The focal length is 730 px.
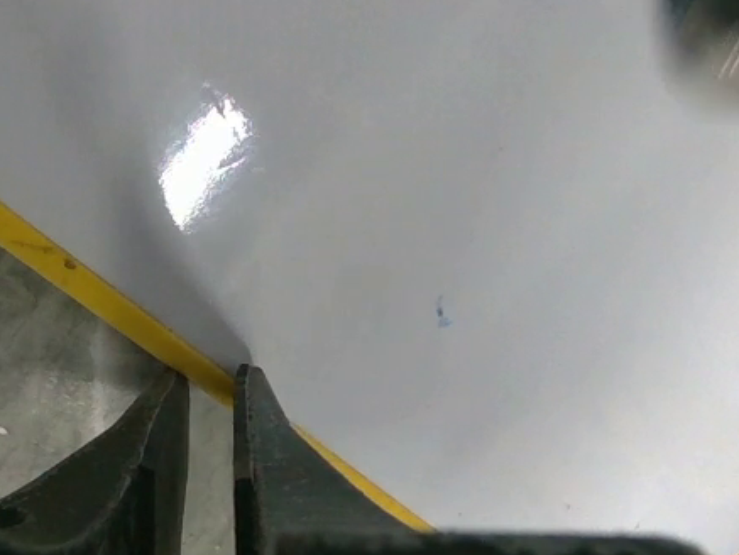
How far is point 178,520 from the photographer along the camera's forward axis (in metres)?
0.12

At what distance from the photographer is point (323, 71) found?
12.5 centimetres

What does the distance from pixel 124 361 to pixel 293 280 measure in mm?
37

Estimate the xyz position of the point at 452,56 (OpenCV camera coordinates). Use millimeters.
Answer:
(14, -39, 134)

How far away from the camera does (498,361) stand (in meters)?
0.18

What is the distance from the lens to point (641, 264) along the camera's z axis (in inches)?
7.29

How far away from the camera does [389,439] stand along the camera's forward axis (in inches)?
7.06

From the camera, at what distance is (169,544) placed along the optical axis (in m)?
0.11

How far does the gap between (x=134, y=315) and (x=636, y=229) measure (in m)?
0.11

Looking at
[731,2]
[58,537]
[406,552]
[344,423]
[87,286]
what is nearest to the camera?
[406,552]

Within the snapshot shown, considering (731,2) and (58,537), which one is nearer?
(58,537)

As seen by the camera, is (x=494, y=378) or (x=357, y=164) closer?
(x=357, y=164)

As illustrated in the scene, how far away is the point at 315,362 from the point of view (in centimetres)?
15.7

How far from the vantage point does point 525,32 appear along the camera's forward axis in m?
0.14

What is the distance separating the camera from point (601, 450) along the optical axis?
8.63 inches

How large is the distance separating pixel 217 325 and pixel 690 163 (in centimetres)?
11.0

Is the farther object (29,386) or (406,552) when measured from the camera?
(29,386)

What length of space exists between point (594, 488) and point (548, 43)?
0.14 meters

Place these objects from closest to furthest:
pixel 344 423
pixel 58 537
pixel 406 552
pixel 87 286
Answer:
pixel 406 552, pixel 58 537, pixel 87 286, pixel 344 423

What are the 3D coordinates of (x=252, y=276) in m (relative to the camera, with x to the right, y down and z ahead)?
(-0.023, 0.000, 0.139)

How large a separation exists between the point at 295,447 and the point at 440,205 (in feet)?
0.23

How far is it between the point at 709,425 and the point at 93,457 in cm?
20.1

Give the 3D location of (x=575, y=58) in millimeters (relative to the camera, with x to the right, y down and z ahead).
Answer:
(38, -41, 146)
